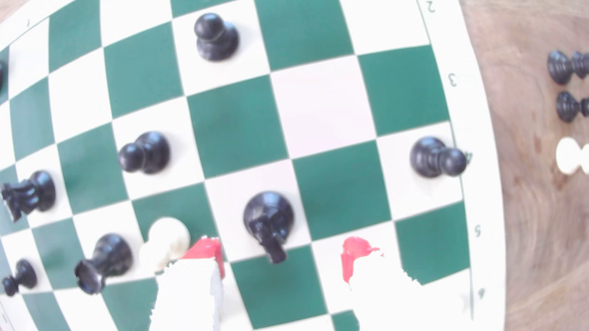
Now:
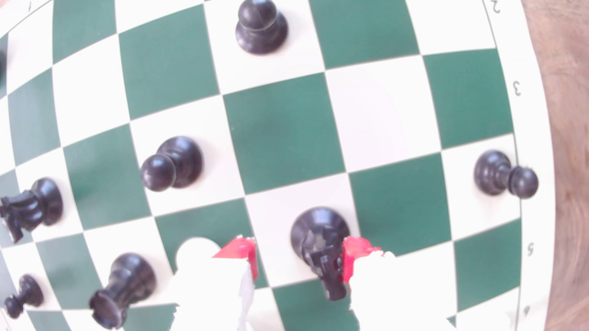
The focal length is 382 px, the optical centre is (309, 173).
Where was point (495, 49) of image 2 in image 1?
[429, 45]
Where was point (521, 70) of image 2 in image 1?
[457, 63]
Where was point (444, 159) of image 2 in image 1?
[379, 145]
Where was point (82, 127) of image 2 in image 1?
[73, 125]
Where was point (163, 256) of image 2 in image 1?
[138, 234]
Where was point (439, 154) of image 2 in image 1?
[374, 141]
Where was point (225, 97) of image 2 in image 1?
[188, 97]
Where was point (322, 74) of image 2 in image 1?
[268, 75]
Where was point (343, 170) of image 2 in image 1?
[287, 157]
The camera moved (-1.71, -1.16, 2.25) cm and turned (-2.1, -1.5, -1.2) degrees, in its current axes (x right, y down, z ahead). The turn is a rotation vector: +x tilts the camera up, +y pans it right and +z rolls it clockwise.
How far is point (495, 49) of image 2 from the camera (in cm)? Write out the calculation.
In image 1: (429, 45)
Lens distortion: too large to triangulate
Estimated depth ~ 13.3 cm
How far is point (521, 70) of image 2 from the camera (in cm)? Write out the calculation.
In image 1: (457, 63)
Lens distortion: too large to triangulate
Estimated depth ~ 13.5 cm
